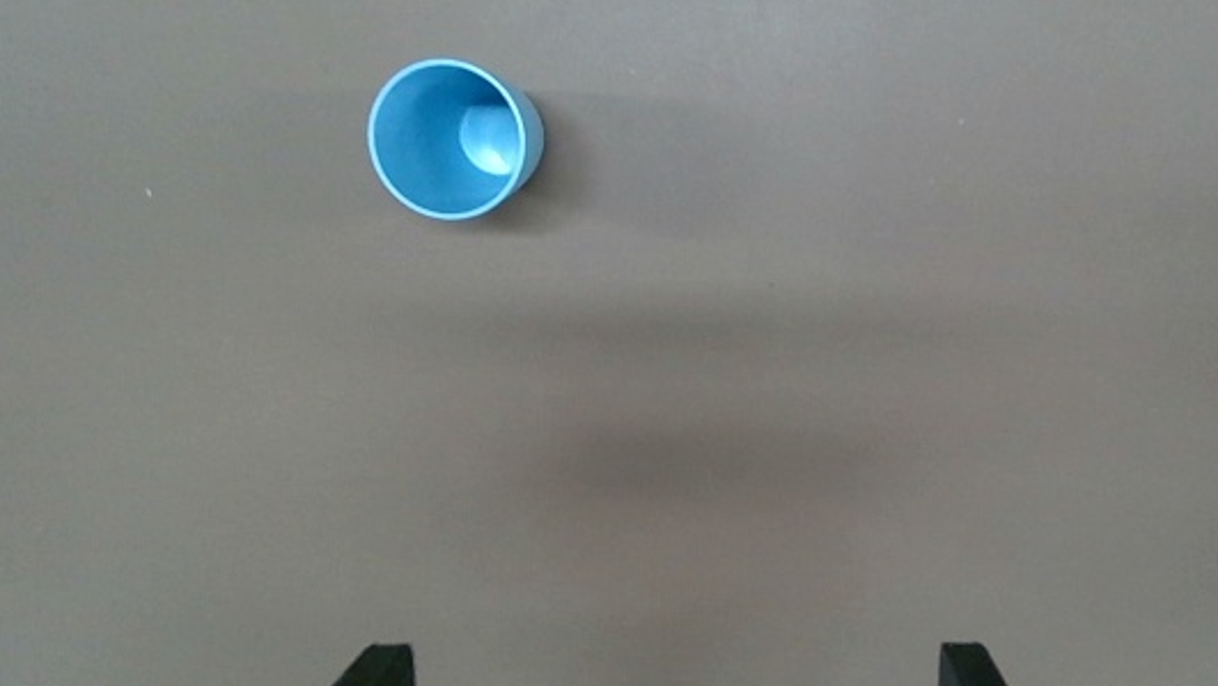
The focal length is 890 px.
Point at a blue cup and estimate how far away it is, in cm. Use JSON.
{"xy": [457, 138], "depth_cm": 54.1}
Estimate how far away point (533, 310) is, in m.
0.574
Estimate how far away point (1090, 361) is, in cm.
58.1
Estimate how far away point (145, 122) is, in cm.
54.0
